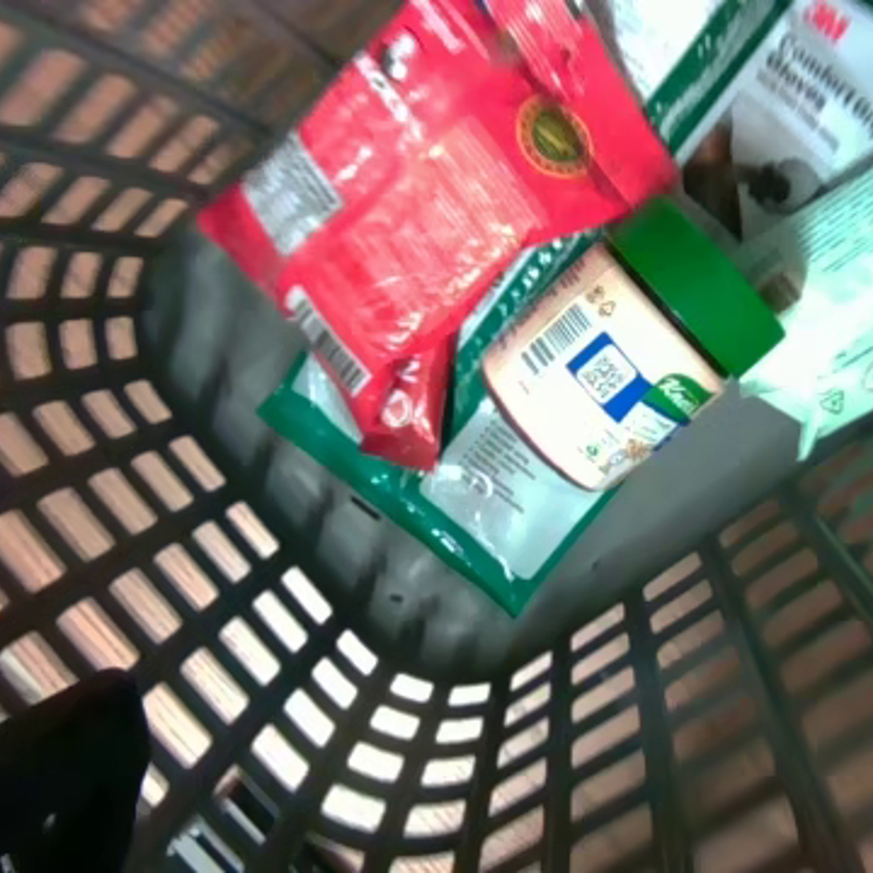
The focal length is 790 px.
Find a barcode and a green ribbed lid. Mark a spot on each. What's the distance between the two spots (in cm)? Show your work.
Barcode: at (563, 331), depth ≈ 24.7 cm
Green ribbed lid: at (660, 243), depth ≈ 23.7 cm
Offset in the image plane ≈ 3.8 cm
Depth offset = 24.7 - 23.7 = 1.0 cm
Distance = √(offset in the image plane² + depth offset²) = √(3.8² + 1.0²) = 3.9 cm
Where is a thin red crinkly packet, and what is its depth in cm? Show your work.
Position in the image: (466, 153)
Edge pixels: (346, 68), (505, 261)
Size in the image = √((505 - 346)² + (261 - 68)²) = 250 px
True size ≈ 8.8 cm
Distance from the camera = focal length · true size / size in the image = 790 · 8.8 / 250 = 27.8 cm
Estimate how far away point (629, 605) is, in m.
0.308
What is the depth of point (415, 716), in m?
0.315
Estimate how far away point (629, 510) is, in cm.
32.0
